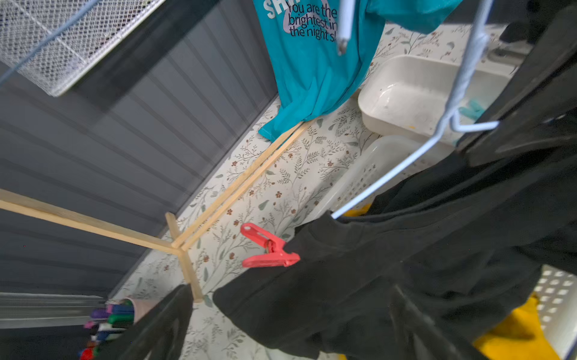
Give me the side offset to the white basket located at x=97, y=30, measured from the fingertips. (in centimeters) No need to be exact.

27 centimeters left

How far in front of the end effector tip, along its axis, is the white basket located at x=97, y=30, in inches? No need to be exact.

roughly 11 inches

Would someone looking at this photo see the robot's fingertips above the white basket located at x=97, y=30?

no

